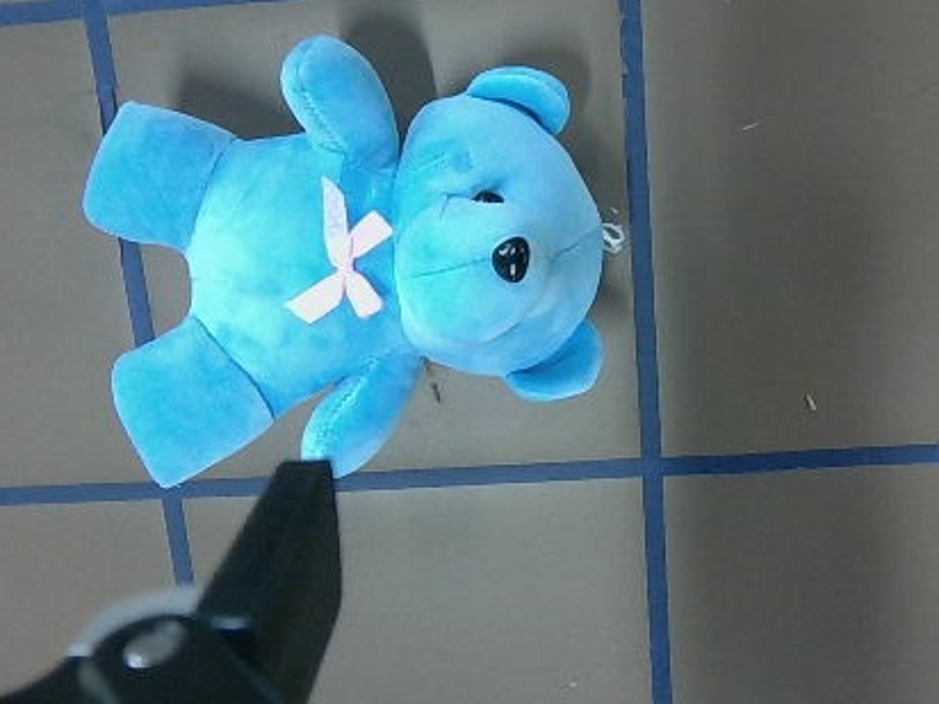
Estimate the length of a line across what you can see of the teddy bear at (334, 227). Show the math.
Real span ~ 15.6 cm
Edge pixels: (289, 53), (389, 432)
Apparent span = sqrt((389 - 289)**2 + (432 - 53)**2) = 392 px
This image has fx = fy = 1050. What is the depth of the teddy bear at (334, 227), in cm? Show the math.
Distance = focal length * real span / apparent span = 1050 * 15.6 / 392 = 41.8 cm
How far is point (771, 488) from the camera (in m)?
0.49
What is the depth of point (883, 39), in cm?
45.7
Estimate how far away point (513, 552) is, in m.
0.50
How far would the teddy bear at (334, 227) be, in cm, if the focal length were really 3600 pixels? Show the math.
Distance = focal length * real span / apparent span = 3600 * 15.6 / 392 = 143.3 cm
